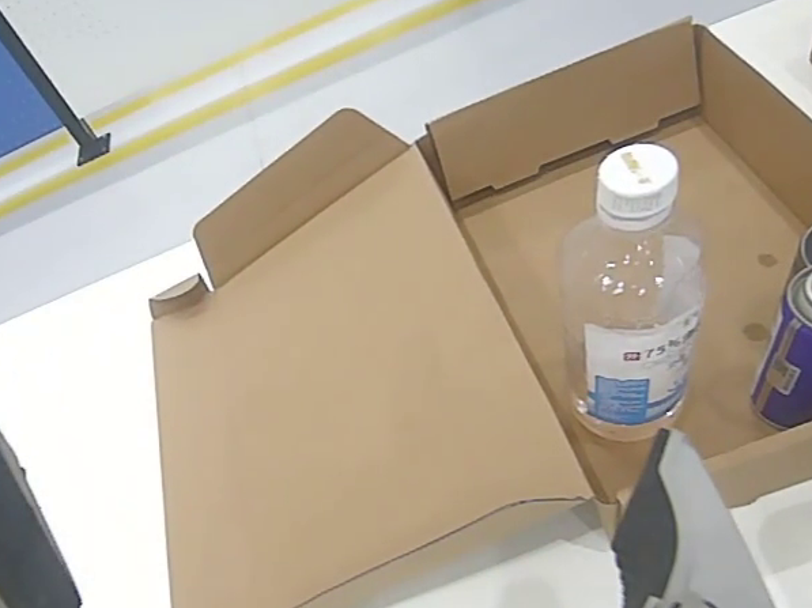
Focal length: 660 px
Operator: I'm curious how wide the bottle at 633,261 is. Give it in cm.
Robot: roughly 6.1 cm
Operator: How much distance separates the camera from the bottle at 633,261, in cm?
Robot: roughly 27.8 cm
